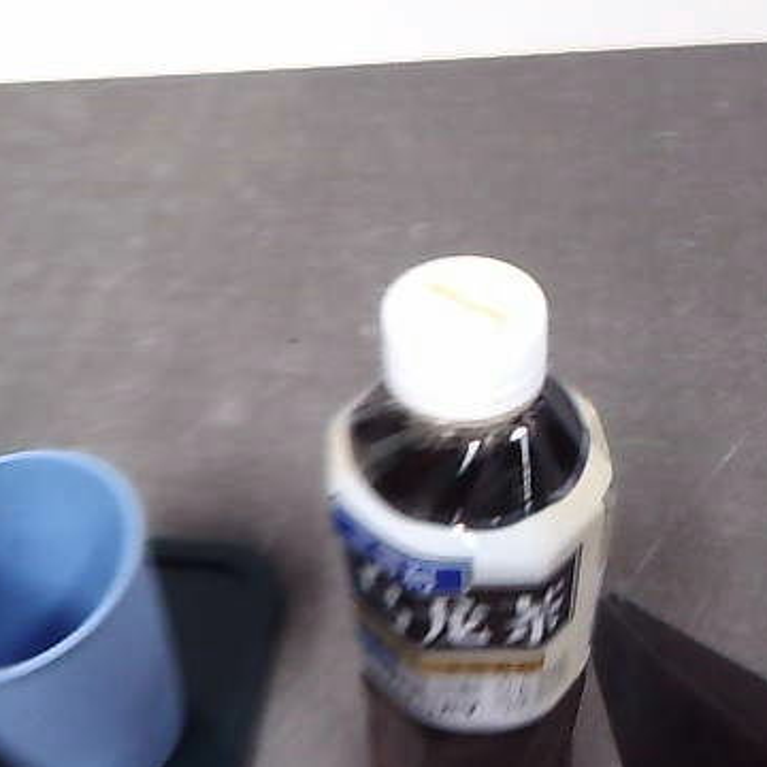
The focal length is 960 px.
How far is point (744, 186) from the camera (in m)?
0.510
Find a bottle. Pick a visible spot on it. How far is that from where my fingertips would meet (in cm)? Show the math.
Where the fingertips would meet: pixel (276, 629), depth: about 12.3 cm
Bottle: pixel (471, 461), depth: about 18.1 cm
Ahead = object depth - fingertip depth = 18.1 - 12.3 = 5.8 cm
Right of the fingertips: about 3.7 cm
Down from the fingertips: about -1.8 cm
Straight-line distance = sqrt(ahead^2 + right^2 + down^2) = sqrt(5.8^2 + 3.7^2 + (-1.8)^2) = 7.1 cm
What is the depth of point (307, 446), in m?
0.431
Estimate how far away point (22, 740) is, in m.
0.286
